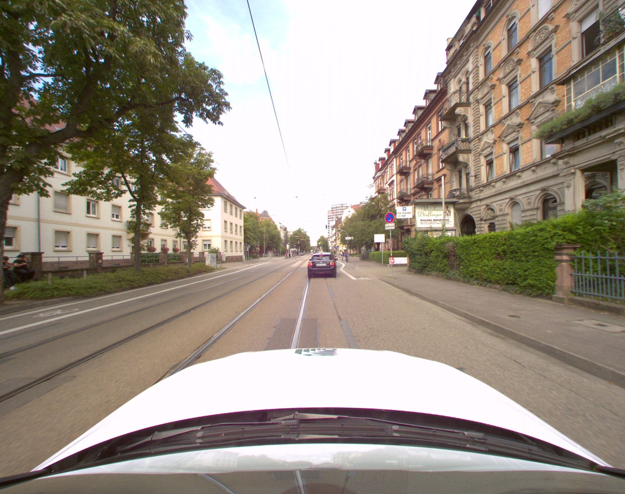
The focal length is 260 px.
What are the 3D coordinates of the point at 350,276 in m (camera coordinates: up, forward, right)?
(-1.80, 15.66, 2.30)

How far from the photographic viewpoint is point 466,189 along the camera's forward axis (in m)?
20.7

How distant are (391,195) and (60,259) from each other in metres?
34.5

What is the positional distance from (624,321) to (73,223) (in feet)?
100

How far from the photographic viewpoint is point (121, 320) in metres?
6.06

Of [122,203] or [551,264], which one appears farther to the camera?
[122,203]

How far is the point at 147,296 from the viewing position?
9865mm

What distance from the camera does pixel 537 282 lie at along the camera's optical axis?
7088 millimetres

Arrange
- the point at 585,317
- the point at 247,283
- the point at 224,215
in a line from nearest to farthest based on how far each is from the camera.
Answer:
the point at 585,317 → the point at 247,283 → the point at 224,215

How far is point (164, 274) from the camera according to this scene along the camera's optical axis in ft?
51.0

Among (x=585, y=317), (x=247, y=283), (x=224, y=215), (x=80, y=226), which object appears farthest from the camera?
(x=224, y=215)

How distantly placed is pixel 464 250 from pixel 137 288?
15001 mm

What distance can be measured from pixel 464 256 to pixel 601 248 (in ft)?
14.5

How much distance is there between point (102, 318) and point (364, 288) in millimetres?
8749

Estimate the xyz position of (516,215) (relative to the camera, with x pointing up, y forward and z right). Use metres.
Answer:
(1.93, 16.03, 12.66)

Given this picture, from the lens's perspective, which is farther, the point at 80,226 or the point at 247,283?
the point at 80,226

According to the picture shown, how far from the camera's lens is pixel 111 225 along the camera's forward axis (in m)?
25.1

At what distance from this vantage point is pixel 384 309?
22.3ft

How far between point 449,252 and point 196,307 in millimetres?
10964

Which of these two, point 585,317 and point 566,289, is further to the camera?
point 566,289

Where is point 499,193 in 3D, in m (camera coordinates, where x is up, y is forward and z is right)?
(3.50, 17.13, 12.38)

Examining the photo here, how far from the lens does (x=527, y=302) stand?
21.9 feet

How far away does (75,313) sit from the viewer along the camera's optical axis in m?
7.23
